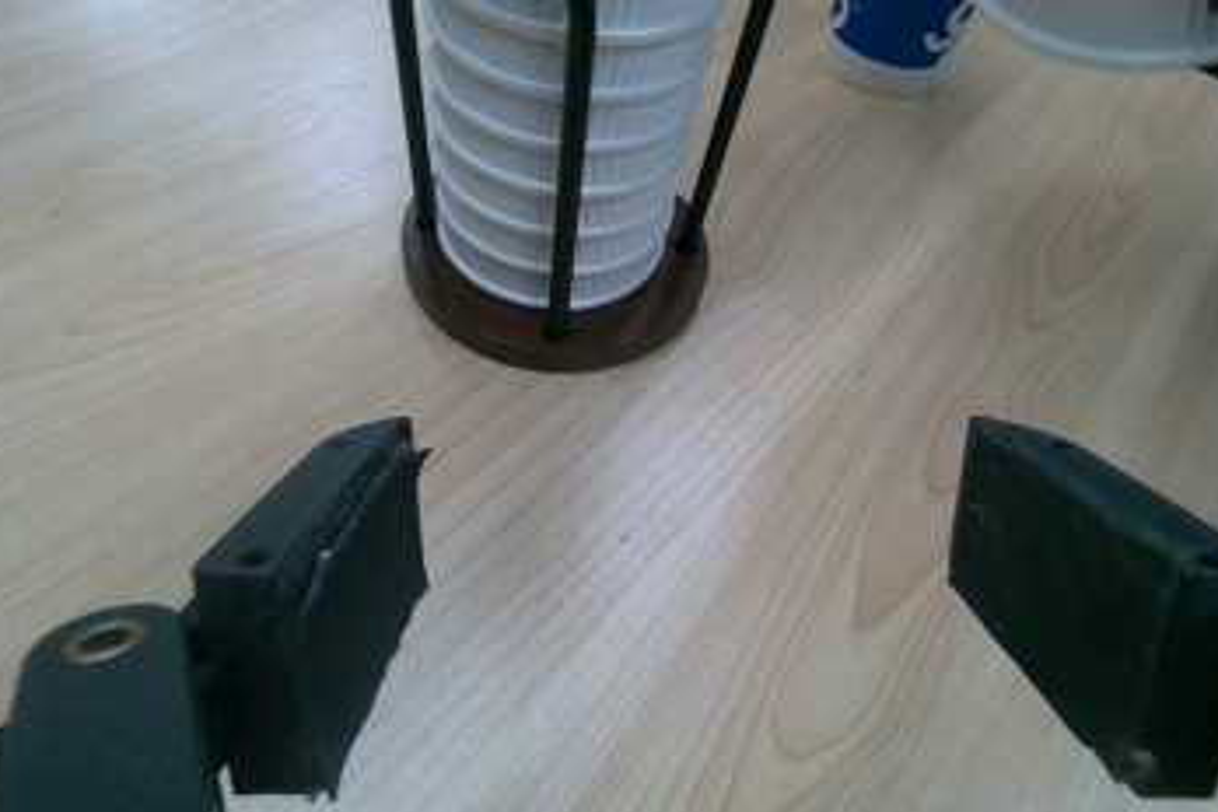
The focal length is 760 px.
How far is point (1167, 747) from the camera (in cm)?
6.5
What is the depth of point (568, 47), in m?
0.165
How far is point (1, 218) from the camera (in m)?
0.251
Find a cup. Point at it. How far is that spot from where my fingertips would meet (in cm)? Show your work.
Where the fingertips would meet: at (671, 470), depth ≈ 11.4 cm
Cup: at (908, 50), depth ≈ 35.9 cm
Ahead = object depth − fingertip depth = 35.9 − 11.4 = 24.5 cm
Right of the fingertips ≈ 13.4 cm
Down from the fingertips ≈ -18.3 cm
Distance = √(ahead² + right² + down²) = √(24.5² + 13.4² + (-18.3)²) = 33.4 cm
